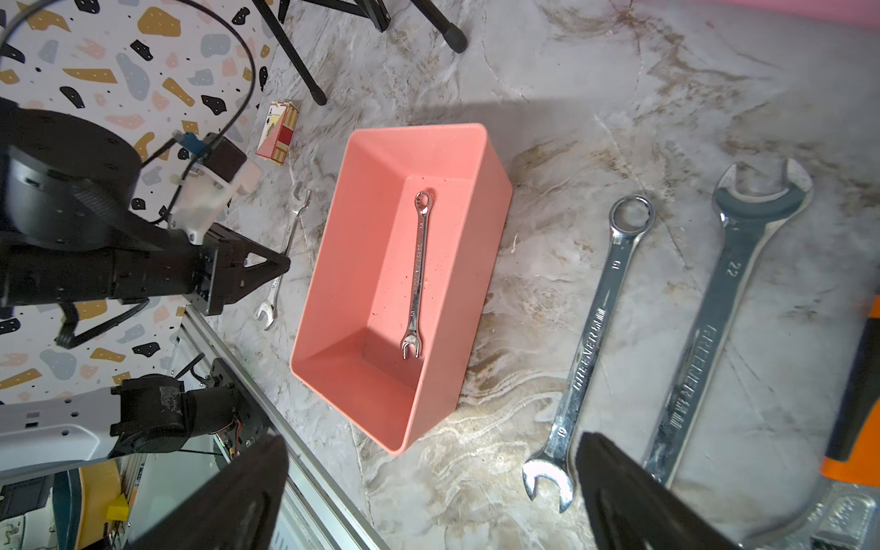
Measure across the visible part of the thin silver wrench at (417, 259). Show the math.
Actual span ≈ 15.7 cm
Edge pixels: (411, 345), (423, 191)
Apparent span = √((423 − 411)² + (345 − 191)²) = 154 px
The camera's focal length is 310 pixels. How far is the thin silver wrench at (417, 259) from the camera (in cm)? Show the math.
Distance = focal length × actual span ÷ apparent span = 310 × 15.7 ÷ 154 = 31.6 cm
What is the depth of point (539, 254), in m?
0.267
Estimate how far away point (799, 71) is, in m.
0.192
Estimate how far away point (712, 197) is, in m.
0.206
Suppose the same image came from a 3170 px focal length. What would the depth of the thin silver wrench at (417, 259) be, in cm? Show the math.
Distance = focal length × actual span ÷ apparent span = 3170 × 15.7 ÷ 154 = 323.2 cm
